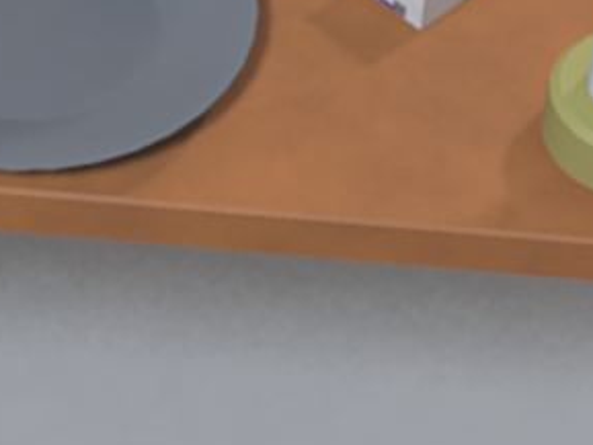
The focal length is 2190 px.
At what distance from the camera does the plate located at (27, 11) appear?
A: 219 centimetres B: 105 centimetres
B
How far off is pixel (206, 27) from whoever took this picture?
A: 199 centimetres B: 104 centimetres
B
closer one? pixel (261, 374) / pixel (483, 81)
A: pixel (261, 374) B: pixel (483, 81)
B
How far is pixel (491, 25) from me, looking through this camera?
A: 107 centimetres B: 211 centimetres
A
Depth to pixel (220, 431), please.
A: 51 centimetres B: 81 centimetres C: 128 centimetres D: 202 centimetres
D
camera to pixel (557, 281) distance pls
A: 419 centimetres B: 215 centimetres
B
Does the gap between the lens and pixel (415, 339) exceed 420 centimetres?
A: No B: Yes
A
